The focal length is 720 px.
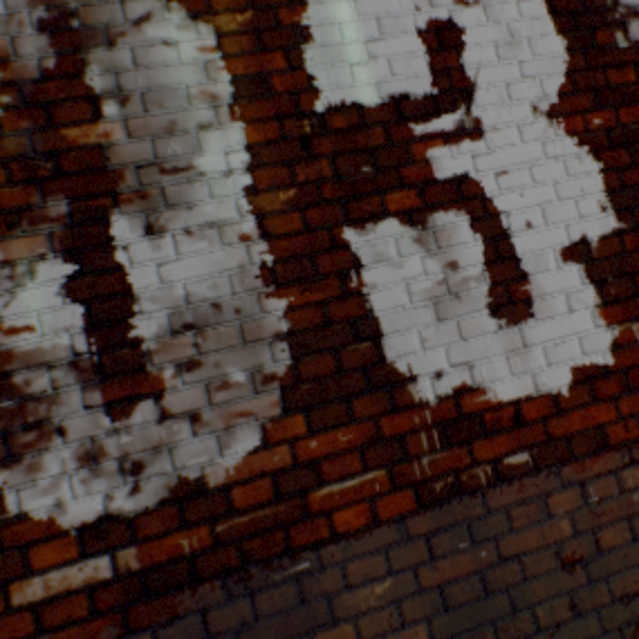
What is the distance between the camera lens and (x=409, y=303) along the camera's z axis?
9.00 ft

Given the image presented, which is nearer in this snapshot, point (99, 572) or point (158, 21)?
point (99, 572)

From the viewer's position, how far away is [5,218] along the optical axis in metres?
2.72

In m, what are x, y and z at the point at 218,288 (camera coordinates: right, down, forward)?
(-0.34, -0.12, 2.72)

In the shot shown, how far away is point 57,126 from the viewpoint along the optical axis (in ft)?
9.08

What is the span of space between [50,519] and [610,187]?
2.40m

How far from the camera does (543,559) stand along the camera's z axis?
8.69 feet

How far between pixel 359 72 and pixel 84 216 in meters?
1.15

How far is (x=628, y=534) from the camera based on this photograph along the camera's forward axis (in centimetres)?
267

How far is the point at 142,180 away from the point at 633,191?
1.95m

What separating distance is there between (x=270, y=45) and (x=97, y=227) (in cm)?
94

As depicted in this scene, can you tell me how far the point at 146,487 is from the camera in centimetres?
263

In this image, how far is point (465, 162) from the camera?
282 centimetres

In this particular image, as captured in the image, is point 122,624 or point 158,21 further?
point 158,21

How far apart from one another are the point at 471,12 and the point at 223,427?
194 cm

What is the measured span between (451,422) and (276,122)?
1.33 meters

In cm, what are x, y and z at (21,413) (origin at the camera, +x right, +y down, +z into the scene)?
(-94, 30, 265)

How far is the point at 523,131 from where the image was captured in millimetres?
2850

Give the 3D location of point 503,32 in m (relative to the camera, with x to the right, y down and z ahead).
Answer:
(0.79, -1.23, 2.90)

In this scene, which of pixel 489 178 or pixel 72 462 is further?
pixel 489 178

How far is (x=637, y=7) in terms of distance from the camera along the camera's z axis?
9.68 ft
